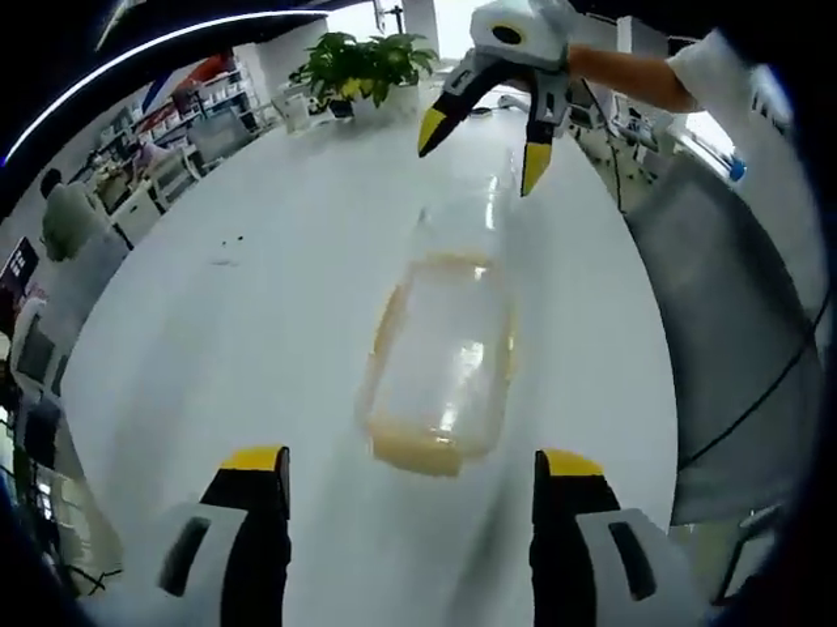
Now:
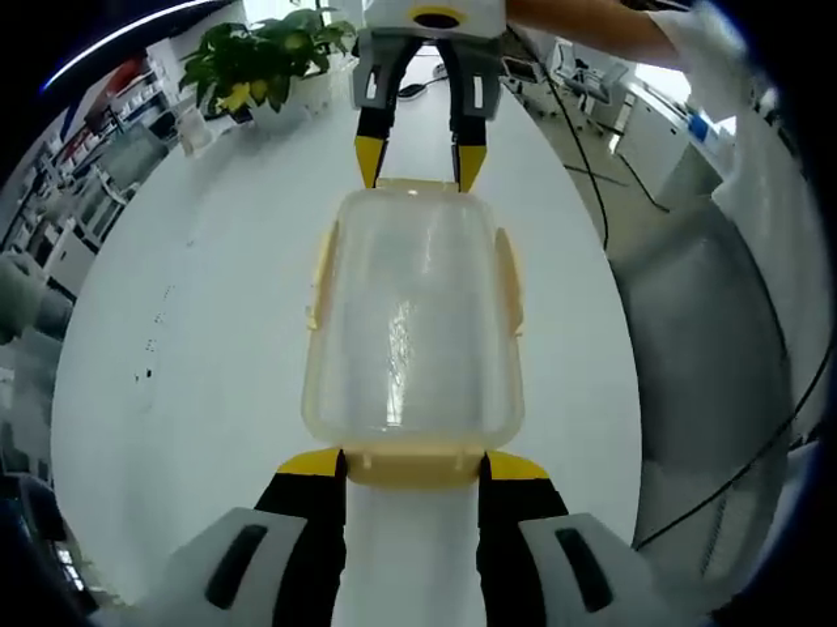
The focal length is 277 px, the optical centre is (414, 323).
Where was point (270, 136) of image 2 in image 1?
[366, 127]
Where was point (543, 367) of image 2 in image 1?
[570, 249]
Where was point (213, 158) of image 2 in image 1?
[312, 138]
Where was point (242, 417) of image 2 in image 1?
[329, 254]
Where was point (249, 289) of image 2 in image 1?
[353, 194]
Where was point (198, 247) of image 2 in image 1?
[306, 177]
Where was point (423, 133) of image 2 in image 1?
[488, 135]
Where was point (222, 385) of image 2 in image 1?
[317, 239]
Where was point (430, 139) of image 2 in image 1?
[493, 139]
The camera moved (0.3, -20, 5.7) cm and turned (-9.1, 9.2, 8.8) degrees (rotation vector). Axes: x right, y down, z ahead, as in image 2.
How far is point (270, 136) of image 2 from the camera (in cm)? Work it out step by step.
Match in image 1: (366, 127)
Lens distortion: too large to triangulate
Depth by eye: about 45.8 cm
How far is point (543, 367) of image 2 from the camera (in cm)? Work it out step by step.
Match in image 1: (570, 249)
Lens distortion: too large to triangulate
Depth by eye: about 23.4 cm
